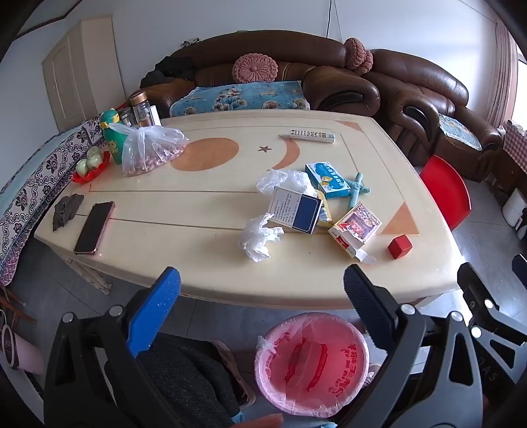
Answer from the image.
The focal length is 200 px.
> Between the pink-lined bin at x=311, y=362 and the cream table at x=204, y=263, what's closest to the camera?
cream table
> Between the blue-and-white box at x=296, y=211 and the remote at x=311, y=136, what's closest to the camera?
blue-and-white box
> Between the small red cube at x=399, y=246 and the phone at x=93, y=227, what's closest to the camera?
small red cube
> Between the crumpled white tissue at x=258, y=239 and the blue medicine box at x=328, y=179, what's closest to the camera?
crumpled white tissue
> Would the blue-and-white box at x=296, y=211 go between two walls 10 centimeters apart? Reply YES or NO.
YES
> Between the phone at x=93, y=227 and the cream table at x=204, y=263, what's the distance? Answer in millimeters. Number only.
313
